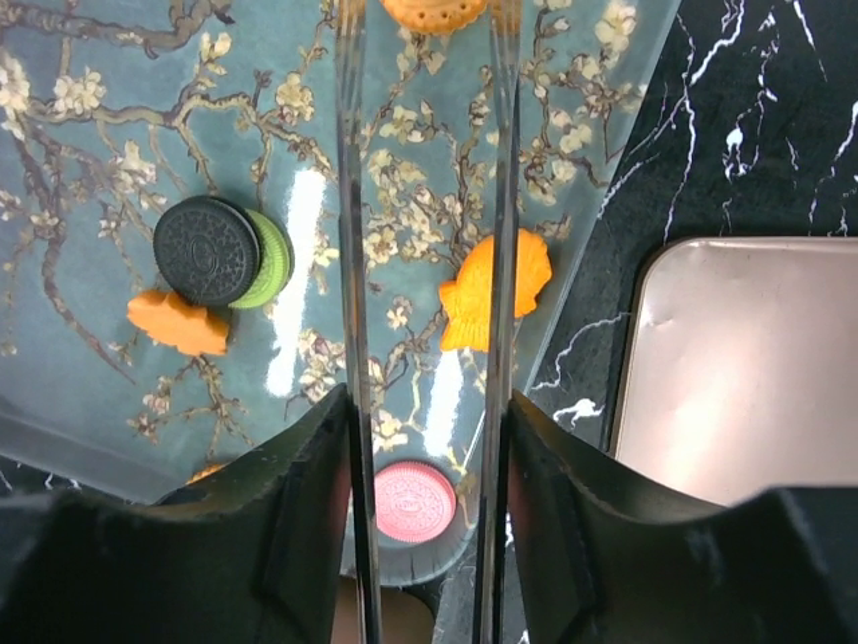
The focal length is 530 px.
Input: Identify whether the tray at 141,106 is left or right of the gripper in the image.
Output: Left
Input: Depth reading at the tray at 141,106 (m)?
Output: About 0.226 meters
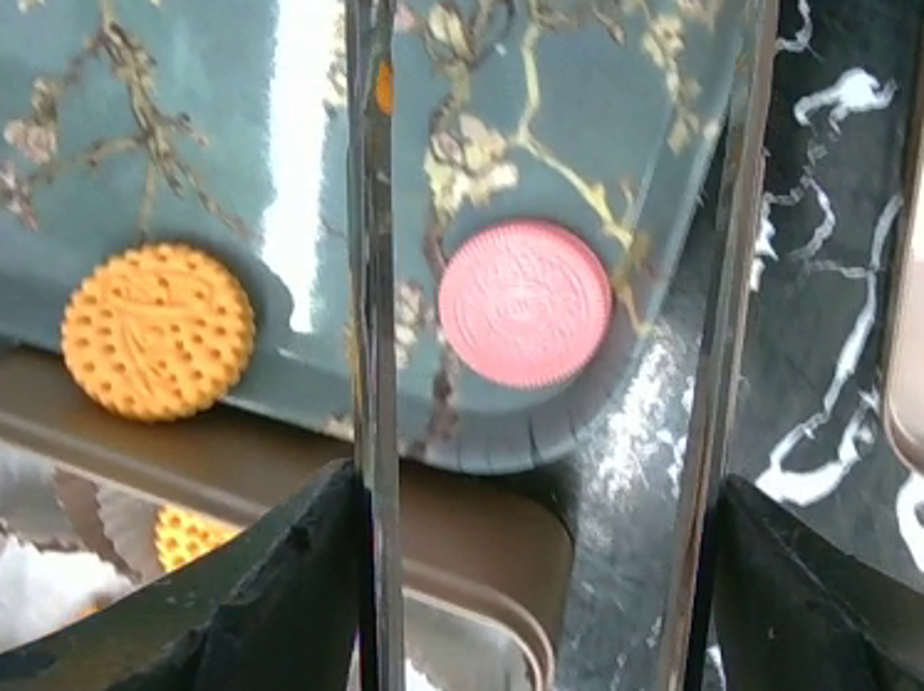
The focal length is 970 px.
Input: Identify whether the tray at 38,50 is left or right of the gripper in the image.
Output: Left
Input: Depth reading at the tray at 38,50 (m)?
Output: About 0.253 meters
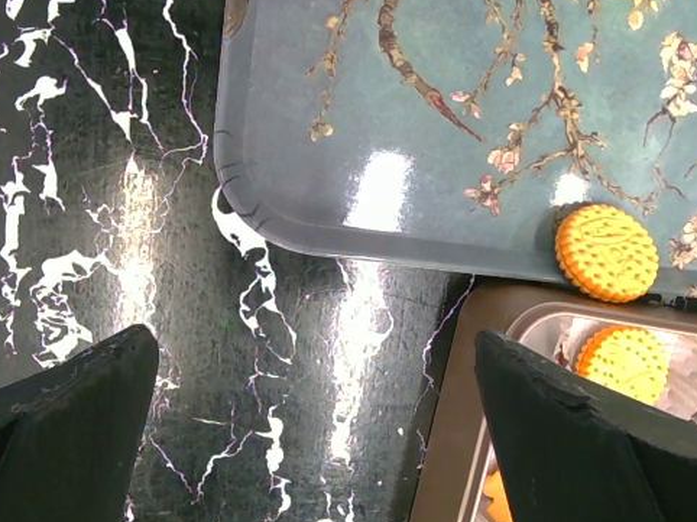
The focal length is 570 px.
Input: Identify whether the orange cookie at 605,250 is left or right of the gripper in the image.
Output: Right
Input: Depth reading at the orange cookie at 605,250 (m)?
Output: About 0.251 meters
